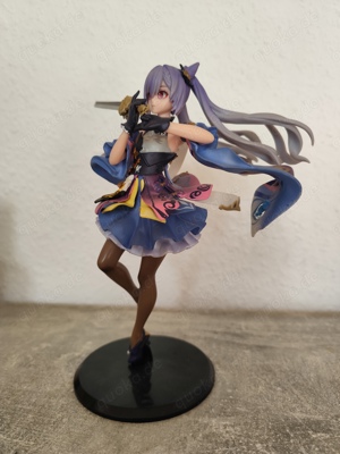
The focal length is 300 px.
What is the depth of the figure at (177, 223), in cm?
24.4
